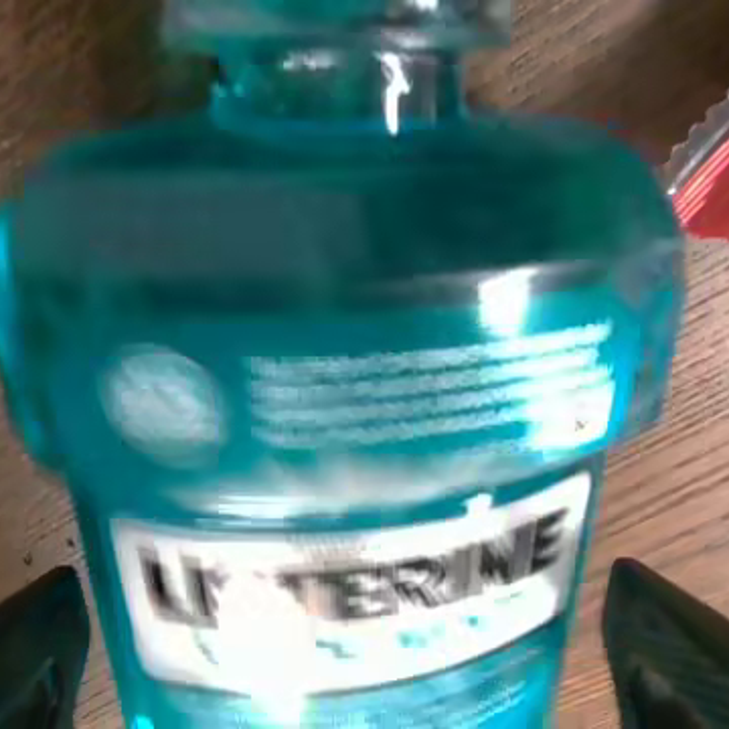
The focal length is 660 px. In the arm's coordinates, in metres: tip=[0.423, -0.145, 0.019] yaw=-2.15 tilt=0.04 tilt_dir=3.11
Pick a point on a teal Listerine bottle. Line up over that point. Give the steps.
Teal Listerine bottle: pixel (329, 284)
Spot straight below the gripper: (343, 598)
Offset right in the image ≈ -0.003 m
Offset up in the image ≈ 0.053 m
Image right, in the arm's axes = (cos(yaw), sin(yaw)) = (cos(-2.15), sin(-2.15)) = (-0.547, -0.837)
Image up, in the arm's axes = (-sin(yaw), cos(yaw)) = (0.837, -0.547)
Move = offset right × image right + offset up × image up = -0.003 × (-0.547, -0.837) + 0.053 × (0.837, -0.547) = (0.046, -0.026) m
Target = tip + move = (0.423, -0.145) + (0.046, -0.026) = (0.469, -0.171) m
Length of the move = √(0.046² + (-0.026)²) = 0.053 m
Lined up before the move (within 0.02 m)? 0.053 ≥ 0.02, so no
